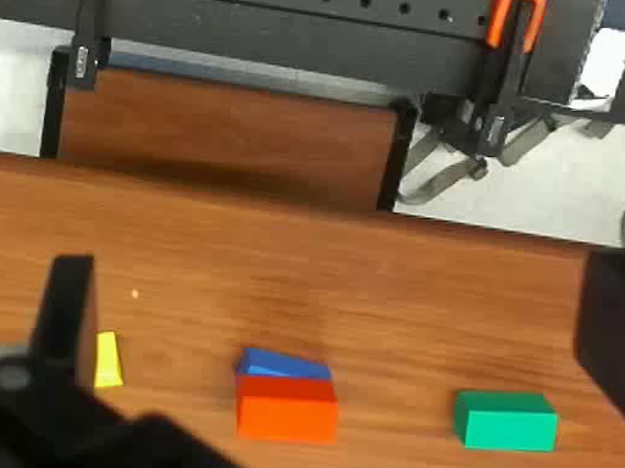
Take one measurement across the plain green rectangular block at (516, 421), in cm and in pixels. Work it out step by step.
True size ≈ 6.6 cm
Endpoints: (455, 419), (557, 423)
Size in pixels = sqrt((557 - 455)^2 + (423 - 419)^2) = 102 px
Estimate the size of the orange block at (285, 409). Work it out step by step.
True size ≈ 6.5 cm
Endpoints: (237, 406), (337, 413)
Size in pixels = sqrt((337 - 237)^2 + (413 - 406)^2) = 100 px
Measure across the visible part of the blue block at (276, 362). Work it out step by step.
True size ≈ 6.1 cm
Endpoints: (240, 360), (325, 366)
Size in pixels = sqrt((325 - 240)^2 + (366 - 360)^2) = 85 px
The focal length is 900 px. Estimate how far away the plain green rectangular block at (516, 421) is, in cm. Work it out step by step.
Distance from the camera = focal length * true size / size in pixels = 900 * 6.6 / 102 = 58.2 cm
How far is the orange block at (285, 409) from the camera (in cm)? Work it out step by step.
Distance from the camera = focal length * true size / size in pixels = 900 * 6.5 / 100 = 58.5 cm
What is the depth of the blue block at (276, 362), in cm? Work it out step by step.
Distance from the camera = focal length * true size / size in pixels = 900 * 6.1 / 85 = 64.6 cm
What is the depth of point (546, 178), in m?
1.326
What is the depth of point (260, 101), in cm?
123.1
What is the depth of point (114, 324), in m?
0.617
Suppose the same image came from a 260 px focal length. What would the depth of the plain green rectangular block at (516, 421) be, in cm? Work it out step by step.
Distance from the camera = focal length * true size / size in pixels = 260 * 6.6 / 102 = 16.8 cm
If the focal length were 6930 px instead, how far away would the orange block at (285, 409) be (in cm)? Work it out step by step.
Distance from the camera = focal length * true size / size in pixels = 6930 * 6.5 / 100 = 450.4 cm
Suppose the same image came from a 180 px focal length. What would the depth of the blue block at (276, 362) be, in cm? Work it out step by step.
Distance from the camera = focal length * true size / size in pixels = 180 * 6.1 / 85 = 12.9 cm
